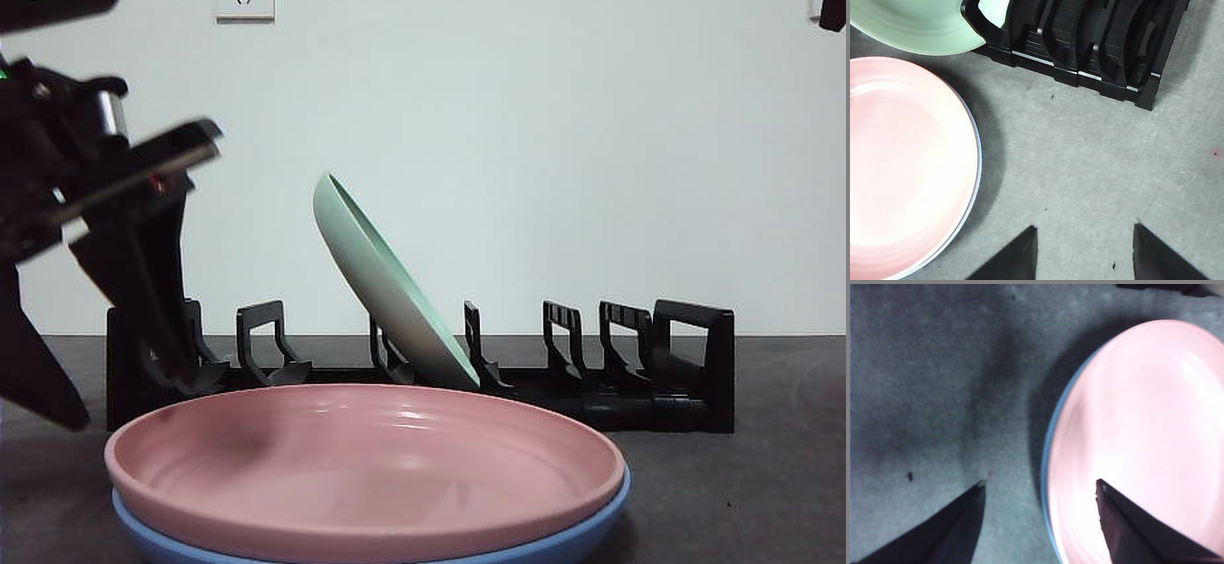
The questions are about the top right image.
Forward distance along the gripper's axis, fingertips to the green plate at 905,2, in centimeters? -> Moving straight along its axis, the tool tip reaches the level of the green plate at 905,2 after 23.9 cm.
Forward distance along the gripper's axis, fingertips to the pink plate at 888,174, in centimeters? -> Moving straight along its axis, the tool tip reaches the level of the pink plate at 888,174 after 21.2 cm.
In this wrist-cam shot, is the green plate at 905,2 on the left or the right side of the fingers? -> Relative to the gripper, the green plate at 905,2 is on the left.
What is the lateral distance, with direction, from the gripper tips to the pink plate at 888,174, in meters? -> For the fingers to line up with the pink plate at 888,174, the hand should shift 0.183 m left.
